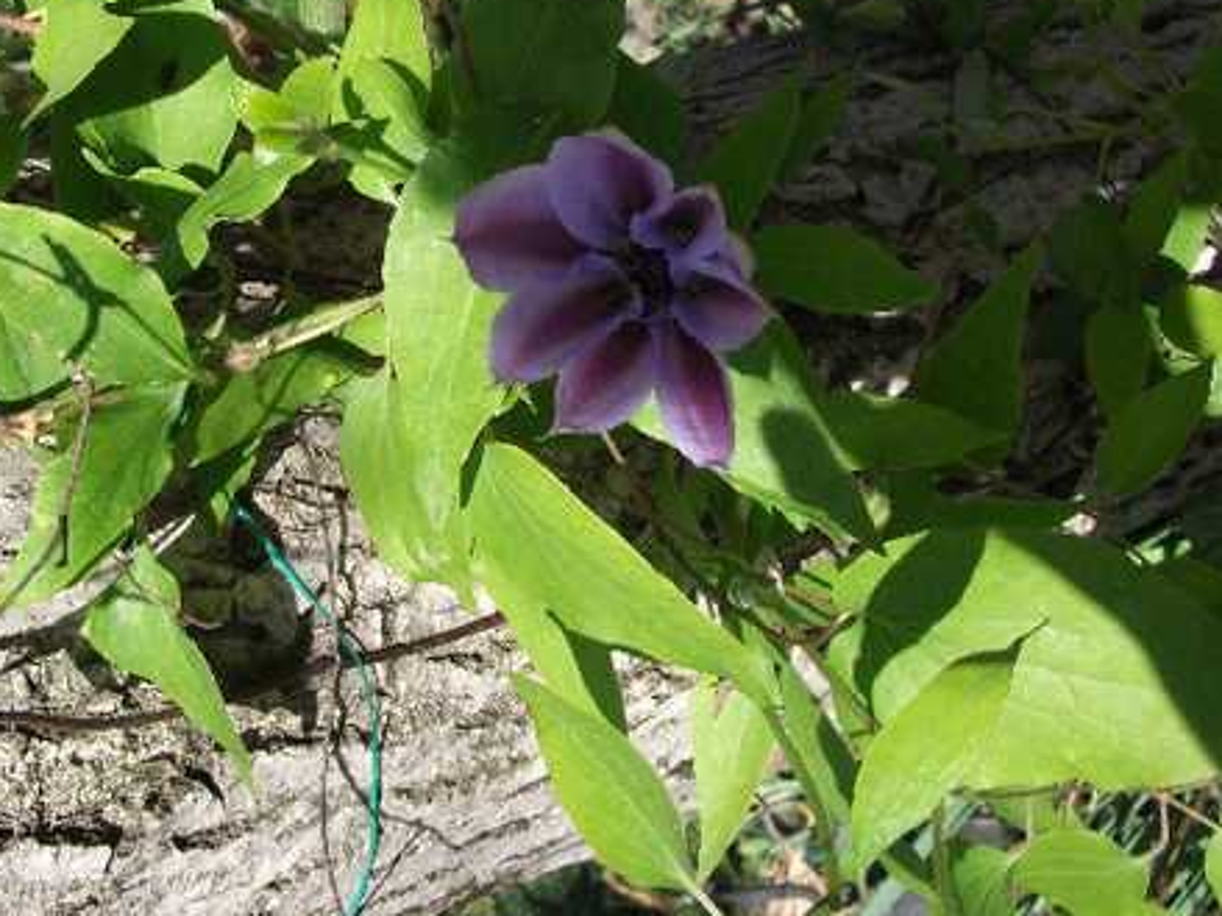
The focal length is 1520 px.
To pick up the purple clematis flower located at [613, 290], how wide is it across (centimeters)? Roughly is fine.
About 9 cm, judging by the image.
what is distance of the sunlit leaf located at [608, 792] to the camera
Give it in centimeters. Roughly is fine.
Approximately 42 cm.
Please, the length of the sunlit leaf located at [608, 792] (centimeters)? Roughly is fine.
It's 7 cm long.
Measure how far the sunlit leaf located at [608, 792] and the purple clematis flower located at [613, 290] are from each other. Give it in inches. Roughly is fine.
They're about 6 in apart.
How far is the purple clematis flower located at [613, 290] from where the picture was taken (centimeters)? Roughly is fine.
I'd estimate 38 cm.
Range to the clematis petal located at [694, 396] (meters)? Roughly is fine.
The camera is 0.37 m from the clematis petal located at [694, 396].
